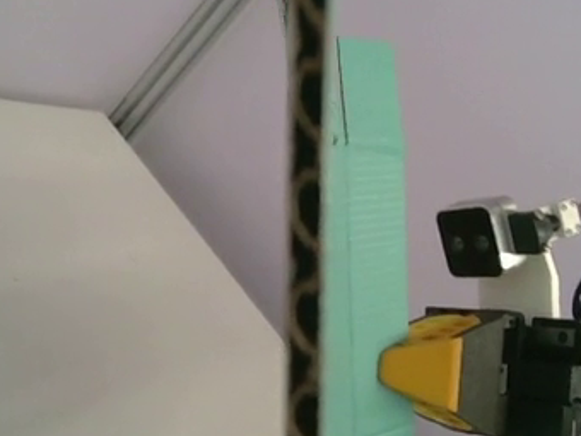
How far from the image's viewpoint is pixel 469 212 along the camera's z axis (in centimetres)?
36.7

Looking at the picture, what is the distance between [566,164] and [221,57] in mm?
442

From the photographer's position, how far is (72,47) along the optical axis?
75.3 cm

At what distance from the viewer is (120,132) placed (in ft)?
3.05

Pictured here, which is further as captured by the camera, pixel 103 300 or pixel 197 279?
pixel 197 279

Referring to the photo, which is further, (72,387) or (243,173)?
(243,173)

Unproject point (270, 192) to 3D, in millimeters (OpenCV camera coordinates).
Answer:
(-25, -32, 855)

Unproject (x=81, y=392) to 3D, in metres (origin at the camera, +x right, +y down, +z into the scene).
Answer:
(-0.163, 0.136, 0.517)

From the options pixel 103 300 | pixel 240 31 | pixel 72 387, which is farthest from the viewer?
pixel 240 31

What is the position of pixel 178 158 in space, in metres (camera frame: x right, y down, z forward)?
(-0.151, -0.080, 0.908)

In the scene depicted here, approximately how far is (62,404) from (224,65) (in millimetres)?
513

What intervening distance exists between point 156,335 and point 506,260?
1.243ft

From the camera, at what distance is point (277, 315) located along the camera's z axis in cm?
86.4

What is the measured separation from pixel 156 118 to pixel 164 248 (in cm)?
23.4

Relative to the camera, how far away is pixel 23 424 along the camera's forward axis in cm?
45.6

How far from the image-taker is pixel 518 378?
318 millimetres

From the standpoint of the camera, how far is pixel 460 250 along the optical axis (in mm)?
377

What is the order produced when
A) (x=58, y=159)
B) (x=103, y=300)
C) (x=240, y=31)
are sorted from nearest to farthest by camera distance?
(x=103, y=300)
(x=58, y=159)
(x=240, y=31)

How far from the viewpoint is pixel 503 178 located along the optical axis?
0.76m

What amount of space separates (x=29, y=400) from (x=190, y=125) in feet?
1.63

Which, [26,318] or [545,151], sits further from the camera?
[545,151]

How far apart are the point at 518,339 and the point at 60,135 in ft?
2.00

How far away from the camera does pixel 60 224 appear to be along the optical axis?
65.5cm
